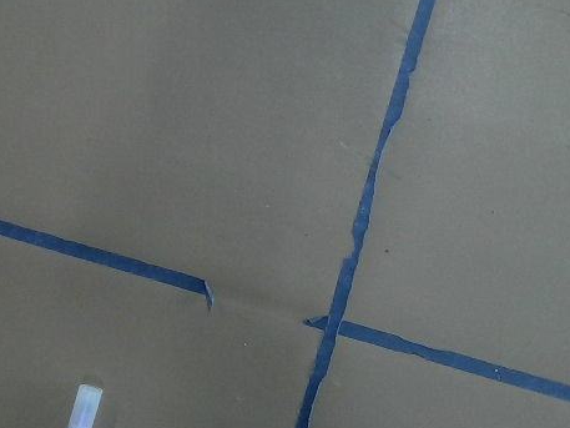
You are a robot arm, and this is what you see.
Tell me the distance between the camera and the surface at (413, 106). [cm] 39.2
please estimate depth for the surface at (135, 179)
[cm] 39.3
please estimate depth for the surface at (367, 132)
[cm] 39.1
